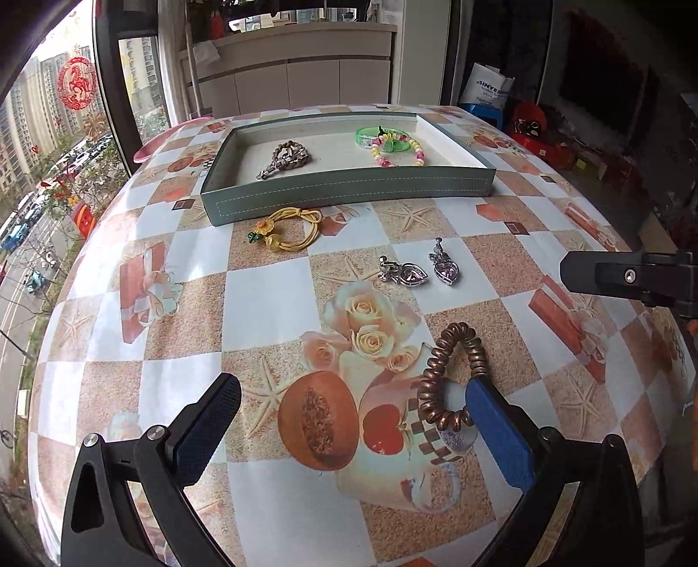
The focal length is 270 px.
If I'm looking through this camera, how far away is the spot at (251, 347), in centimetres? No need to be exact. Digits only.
15
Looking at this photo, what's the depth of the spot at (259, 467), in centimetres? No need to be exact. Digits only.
11
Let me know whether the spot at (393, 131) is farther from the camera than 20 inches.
No
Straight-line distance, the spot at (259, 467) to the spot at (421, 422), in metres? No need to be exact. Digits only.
0.09
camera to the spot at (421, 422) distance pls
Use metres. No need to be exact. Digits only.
0.13
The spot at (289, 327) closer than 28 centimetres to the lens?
Yes
